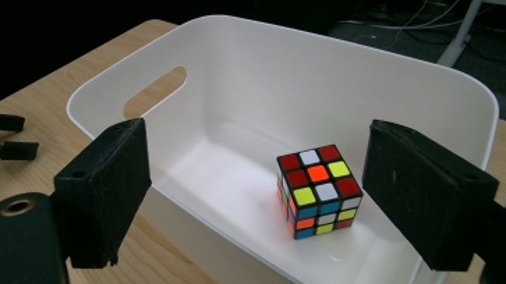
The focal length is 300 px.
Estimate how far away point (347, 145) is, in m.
0.300
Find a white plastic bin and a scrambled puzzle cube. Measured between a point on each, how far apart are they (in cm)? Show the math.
White plastic bin: at (286, 91), depth ≈ 31.3 cm
Scrambled puzzle cube: at (321, 192), depth ≈ 24.6 cm
Gap in the image plane ≈ 9.2 cm
Depth gap = 31.3 - 24.6 = 6.7 cm
Distance = sqrt(gap in the image plane^2 + depth gap^2) = sqrt(9.2^2 + 6.7^2) = 11.4 cm
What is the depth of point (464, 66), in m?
1.454
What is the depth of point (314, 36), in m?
0.259
